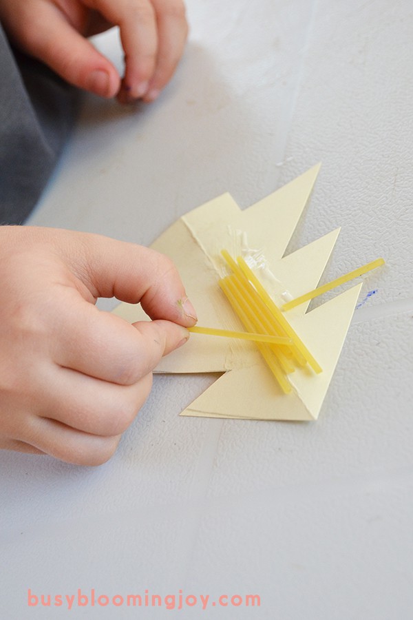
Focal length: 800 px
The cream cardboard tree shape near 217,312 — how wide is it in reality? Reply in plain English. The breadth of the cream cardboard tree shape near 217,312 is about 9.5cm.
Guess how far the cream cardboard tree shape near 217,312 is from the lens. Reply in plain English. The cream cardboard tree shape near 217,312 appears at a camera distance of 34.1cm.
